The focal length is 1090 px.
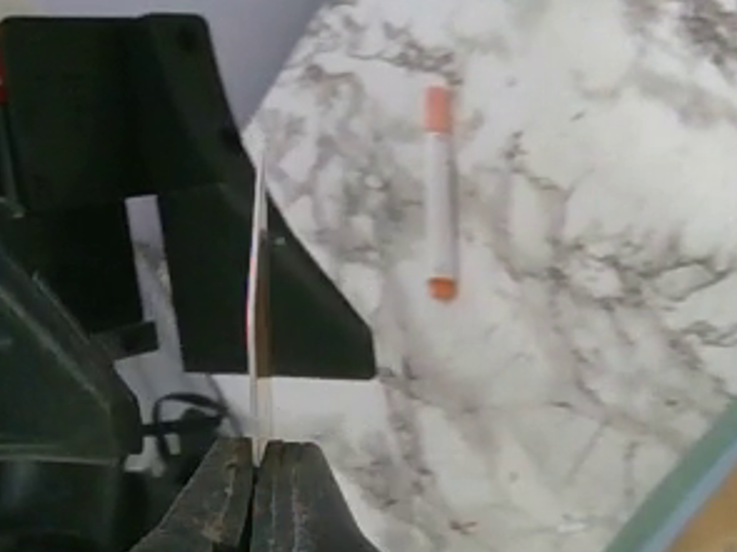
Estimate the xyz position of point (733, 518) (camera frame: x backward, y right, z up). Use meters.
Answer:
(-0.349, 0.117, -0.078)

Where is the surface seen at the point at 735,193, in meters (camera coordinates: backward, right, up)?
(-0.412, 0.136, 0.030)

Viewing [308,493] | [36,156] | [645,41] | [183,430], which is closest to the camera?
[308,493]

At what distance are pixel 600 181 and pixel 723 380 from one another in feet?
0.376

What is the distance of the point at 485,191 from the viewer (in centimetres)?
52.0

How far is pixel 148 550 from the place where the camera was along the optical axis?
0.099 m

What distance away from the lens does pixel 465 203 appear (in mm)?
528

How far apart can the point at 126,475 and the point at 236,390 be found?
10.9 centimetres

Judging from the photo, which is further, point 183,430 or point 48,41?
point 183,430

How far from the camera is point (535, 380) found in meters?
0.452

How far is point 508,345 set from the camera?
0.471m

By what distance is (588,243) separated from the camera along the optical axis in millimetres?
458

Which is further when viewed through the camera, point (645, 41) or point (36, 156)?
point (645, 41)

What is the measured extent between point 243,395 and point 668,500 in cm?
29.1

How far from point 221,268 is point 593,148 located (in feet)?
0.798

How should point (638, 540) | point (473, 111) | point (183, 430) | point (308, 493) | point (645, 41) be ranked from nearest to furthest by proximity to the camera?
point (308, 493), point (638, 540), point (645, 41), point (473, 111), point (183, 430)

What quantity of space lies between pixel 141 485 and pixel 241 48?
0.338 metres

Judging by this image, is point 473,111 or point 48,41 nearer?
point 48,41

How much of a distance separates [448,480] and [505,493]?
35mm

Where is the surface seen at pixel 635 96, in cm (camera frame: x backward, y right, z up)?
(-46.9, 11.3, 7.6)

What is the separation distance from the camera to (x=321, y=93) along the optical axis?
2.207ft

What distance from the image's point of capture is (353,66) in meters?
0.654

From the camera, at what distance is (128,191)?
11.53 inches
